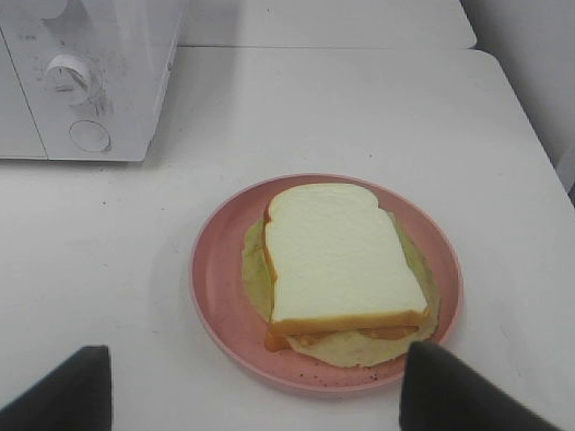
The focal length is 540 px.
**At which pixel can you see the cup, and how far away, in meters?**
I can't spot any cup.

**Would the gripper have to move left or right to meet the sandwich at (340, 257)?**
My answer: right.

**Where in the image do you see the round pink plate, and how far from the camera (in meters)?**
(219, 284), 0.439 m

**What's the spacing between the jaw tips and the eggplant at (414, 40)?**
This photo doesn't show any eggplant.

